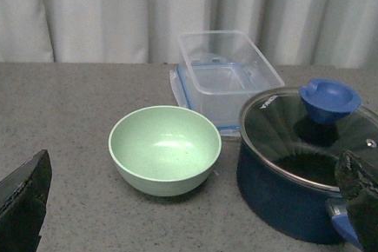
Can you tell me how I should move the hand, sideways, vertically and forward or back, to get to the dark blue pot at (290, 195)?
Right 12.1 cm; down 19.8 cm; forward 16.2 cm
I need to line up with the green bowl at (164, 150). How far sideways?
Left 0.2 cm
Report the depth value at the green bowl at (164, 150).
About 47.1 cm
